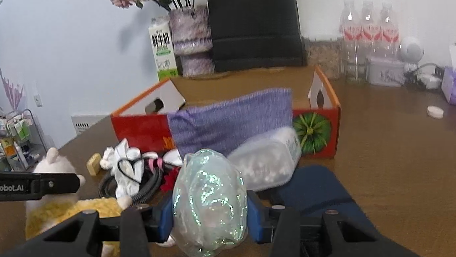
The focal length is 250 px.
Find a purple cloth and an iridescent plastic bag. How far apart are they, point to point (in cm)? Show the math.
Purple cloth: at (222, 126), depth ≈ 27.9 cm
Iridescent plastic bag: at (209, 190), depth ≈ 11.8 cm
Offset in the image plane ≈ 4.1 cm
Depth offset = 27.9 - 11.8 = 16.1 cm
Straight-line distance = √(offset in the image plane² + depth offset²) = √(4.1² + 16.1²) = 16.6 cm
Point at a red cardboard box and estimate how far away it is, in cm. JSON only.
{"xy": [141, 121], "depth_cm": 34.7}
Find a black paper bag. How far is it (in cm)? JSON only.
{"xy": [253, 11], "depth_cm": 60.1}
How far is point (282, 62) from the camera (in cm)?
63.1
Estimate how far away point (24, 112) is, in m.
1.49
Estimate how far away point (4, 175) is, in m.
0.12
